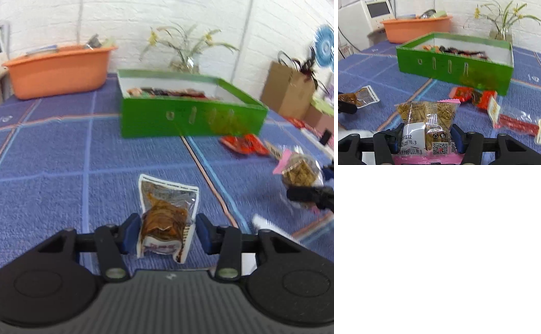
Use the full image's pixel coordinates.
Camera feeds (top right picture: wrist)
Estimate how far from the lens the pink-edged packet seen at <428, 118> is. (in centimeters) It's about 12 cm away.
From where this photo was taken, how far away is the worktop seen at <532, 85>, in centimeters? I'd say 31 cm.
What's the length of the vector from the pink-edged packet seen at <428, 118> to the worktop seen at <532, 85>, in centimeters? approx 32 cm
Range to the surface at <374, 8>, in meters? That's 0.70 m.
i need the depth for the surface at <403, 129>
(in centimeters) 11 cm, roughly.
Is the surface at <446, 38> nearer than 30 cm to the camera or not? nope
